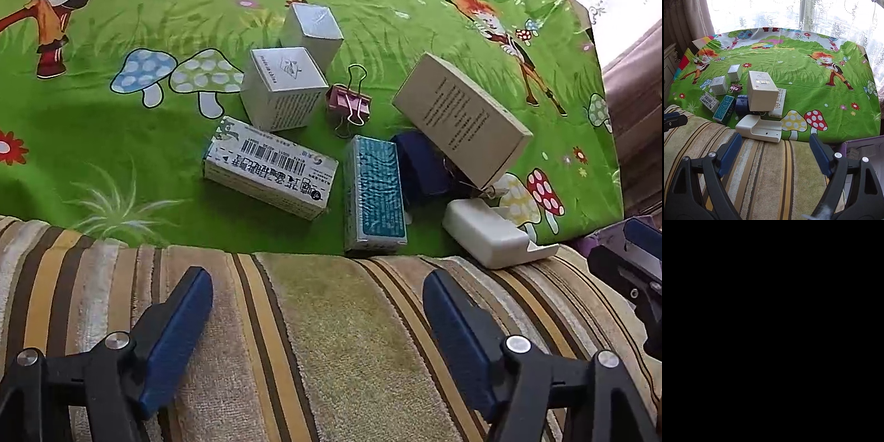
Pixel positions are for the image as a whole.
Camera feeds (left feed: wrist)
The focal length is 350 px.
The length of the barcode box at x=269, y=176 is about 7.2 cm.
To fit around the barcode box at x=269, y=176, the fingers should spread 3.7 cm.
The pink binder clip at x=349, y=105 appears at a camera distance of 23.7 cm.
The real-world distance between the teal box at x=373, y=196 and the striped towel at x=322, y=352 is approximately 10.3 cm.
